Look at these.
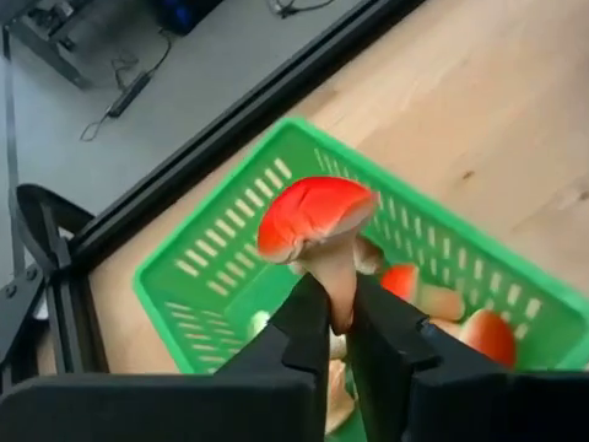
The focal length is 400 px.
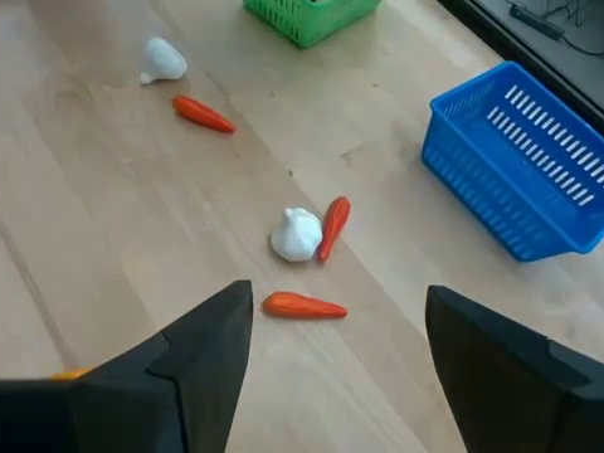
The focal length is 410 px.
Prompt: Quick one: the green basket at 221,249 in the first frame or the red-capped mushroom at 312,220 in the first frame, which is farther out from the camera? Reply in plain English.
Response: It would be the green basket.

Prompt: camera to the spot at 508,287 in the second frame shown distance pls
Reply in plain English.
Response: I'd say 31.0 centimetres.

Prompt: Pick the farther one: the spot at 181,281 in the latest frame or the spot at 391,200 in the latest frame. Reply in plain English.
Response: The spot at 391,200 in the latest frame is the more distant one.

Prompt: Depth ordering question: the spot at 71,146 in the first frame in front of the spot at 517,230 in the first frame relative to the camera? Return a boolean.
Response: false

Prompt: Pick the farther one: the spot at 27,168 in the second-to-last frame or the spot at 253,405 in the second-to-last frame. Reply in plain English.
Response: The spot at 27,168 in the second-to-last frame lies farther out.

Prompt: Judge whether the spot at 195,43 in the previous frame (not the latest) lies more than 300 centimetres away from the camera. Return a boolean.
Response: false

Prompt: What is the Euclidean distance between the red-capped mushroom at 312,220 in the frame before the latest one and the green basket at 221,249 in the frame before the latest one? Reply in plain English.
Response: approx 12.7 centimetres

